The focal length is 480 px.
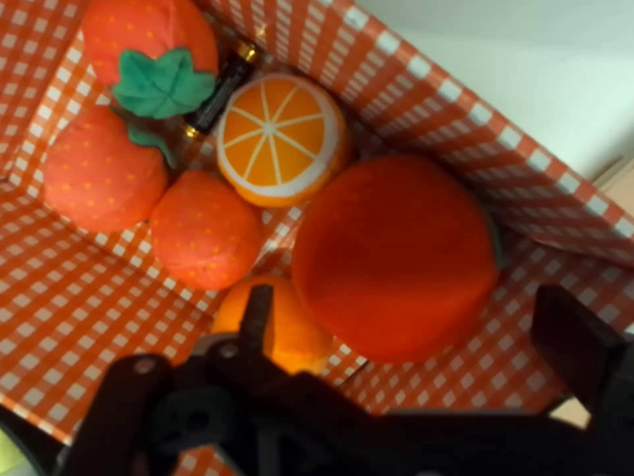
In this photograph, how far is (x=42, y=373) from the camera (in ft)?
0.613

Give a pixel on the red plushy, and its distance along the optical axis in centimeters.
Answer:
[395,245], 16.9 centimeters

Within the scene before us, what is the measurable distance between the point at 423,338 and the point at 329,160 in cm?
7.8

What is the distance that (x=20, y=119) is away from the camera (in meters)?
0.231

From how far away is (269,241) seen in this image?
9.37 inches

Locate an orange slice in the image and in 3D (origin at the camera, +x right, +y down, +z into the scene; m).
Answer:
(279, 139), at (-0.015, -0.038, 0.190)

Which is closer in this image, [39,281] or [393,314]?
[393,314]

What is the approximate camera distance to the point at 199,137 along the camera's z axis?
22.5cm

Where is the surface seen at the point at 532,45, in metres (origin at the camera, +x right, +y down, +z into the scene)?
(0.095, -0.085, 0.217)

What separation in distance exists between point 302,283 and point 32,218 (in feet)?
0.496

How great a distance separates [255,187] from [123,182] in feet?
0.177

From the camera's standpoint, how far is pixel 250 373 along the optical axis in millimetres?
106

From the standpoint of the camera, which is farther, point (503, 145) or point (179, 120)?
point (179, 120)

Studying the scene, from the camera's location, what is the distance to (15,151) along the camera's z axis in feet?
0.791

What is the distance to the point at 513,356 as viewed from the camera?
0.568 feet

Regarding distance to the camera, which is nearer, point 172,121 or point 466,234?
point 466,234

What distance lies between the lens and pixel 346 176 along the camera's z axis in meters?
0.184

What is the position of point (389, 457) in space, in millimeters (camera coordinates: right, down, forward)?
(11, 34, 75)
